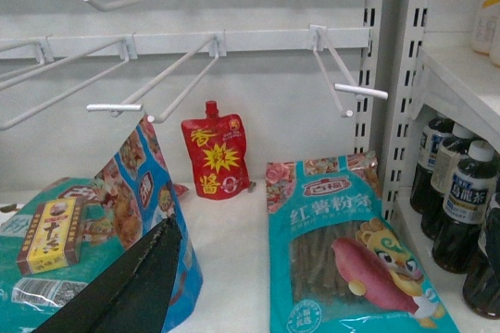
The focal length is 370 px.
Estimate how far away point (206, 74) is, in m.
0.60
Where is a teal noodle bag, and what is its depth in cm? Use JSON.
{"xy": [354, 298], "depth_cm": 41.7}
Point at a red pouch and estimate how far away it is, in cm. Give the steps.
Position in the image: (216, 138)
Endpoints: (190, 156), (246, 143)
Size in the image = √((246 − 190)² + (156 − 143)²) = 57 px
True size ≈ 9.4 cm
Depth = focal length × true size / size in the image = 370 × 9.4 / 57 = 61.0 cm
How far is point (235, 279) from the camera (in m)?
0.50
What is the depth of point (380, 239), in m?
0.50
